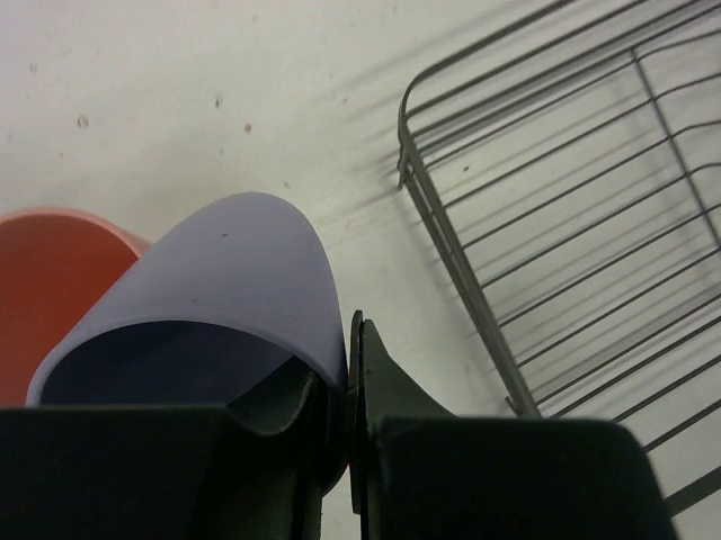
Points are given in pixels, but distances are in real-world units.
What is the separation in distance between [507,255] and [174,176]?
24.2 cm

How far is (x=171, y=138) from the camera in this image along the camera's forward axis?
0.295 meters

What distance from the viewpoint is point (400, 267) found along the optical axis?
31.4cm

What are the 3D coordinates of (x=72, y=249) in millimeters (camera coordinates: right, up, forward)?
(-132, 11, 194)

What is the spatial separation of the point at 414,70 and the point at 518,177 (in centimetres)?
10.9

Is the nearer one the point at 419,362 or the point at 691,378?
the point at 419,362

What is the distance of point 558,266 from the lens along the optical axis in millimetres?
329

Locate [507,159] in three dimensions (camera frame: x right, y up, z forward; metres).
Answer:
(0.103, 0.084, 0.323)

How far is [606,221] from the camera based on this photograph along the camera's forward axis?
33.3 centimetres

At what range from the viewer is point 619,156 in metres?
0.333

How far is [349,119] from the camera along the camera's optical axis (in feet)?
1.015

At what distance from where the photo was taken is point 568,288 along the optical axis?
0.328 meters

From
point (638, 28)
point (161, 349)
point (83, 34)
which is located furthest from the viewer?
point (638, 28)

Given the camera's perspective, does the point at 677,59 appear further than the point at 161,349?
Yes

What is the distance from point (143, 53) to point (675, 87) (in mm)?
393

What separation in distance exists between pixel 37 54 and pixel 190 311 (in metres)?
0.300

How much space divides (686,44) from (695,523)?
37.8 centimetres

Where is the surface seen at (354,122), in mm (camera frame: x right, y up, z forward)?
(-9, 107, 310)

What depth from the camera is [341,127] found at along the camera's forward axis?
30.9cm

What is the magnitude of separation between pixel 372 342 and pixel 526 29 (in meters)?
0.306

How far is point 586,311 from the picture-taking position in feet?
1.088

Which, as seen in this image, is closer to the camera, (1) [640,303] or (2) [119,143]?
(2) [119,143]

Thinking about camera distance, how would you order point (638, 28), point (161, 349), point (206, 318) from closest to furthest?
point (206, 318) → point (161, 349) → point (638, 28)
